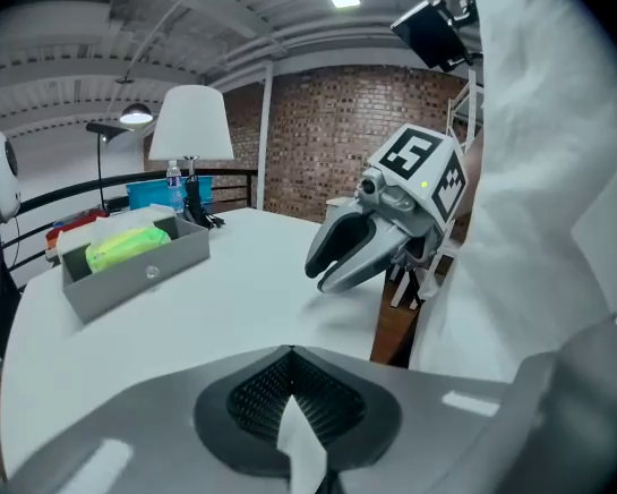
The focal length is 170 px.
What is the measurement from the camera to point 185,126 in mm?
277

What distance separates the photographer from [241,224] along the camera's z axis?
0.51 meters

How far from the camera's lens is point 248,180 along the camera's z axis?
2.32 m

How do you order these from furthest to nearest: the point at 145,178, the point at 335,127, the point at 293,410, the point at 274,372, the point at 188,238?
the point at 335,127 > the point at 145,178 > the point at 188,238 > the point at 293,410 > the point at 274,372

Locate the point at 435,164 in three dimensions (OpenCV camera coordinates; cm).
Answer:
(11.4, -7.5, 13.1)

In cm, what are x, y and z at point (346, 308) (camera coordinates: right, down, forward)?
(5.4, 8.3, 22.3)

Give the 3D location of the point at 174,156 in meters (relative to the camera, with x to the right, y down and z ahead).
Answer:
(-0.276, -0.200, 0.280)

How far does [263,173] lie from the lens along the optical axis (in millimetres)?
2357

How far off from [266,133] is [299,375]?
2.73m

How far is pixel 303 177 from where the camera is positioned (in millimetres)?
2239

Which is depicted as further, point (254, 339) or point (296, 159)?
point (296, 159)

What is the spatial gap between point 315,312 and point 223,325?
0.371 feet

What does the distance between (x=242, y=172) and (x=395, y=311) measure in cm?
244.8

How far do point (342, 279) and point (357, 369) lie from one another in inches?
4.00

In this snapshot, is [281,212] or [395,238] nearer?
[395,238]

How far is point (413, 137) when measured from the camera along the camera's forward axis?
0.503ft

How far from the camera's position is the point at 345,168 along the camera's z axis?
1.99m

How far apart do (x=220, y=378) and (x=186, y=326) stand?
14.3cm

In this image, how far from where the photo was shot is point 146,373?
88mm

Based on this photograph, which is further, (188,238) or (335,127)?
(335,127)

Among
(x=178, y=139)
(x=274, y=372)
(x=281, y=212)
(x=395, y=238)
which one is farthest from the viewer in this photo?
(x=281, y=212)

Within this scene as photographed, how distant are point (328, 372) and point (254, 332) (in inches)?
4.86

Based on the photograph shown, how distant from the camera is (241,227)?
49.0 cm
